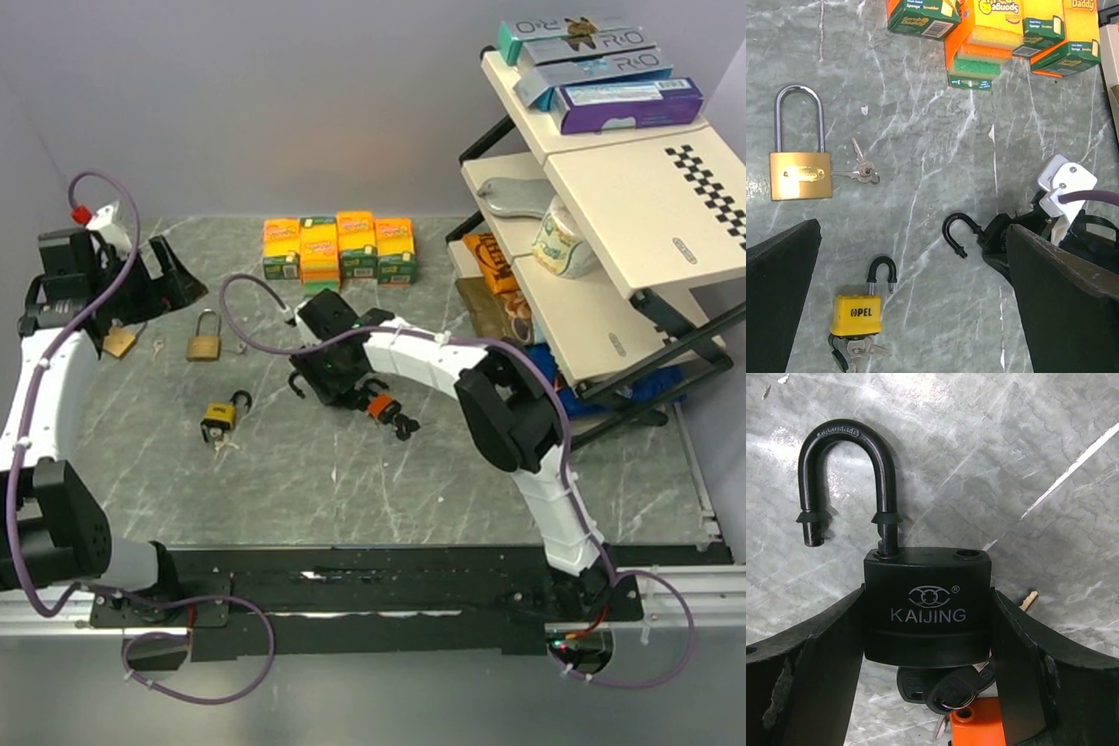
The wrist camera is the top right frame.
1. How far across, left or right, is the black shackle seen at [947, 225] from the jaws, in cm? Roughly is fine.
3 cm to the right
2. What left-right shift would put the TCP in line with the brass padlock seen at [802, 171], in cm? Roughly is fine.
11 cm to the left
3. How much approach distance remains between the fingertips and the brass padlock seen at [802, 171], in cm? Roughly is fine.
13 cm
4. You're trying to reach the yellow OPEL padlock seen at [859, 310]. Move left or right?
left
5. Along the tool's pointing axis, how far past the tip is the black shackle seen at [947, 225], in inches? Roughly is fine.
6 in
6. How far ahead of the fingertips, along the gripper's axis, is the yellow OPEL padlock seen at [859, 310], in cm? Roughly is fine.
3 cm
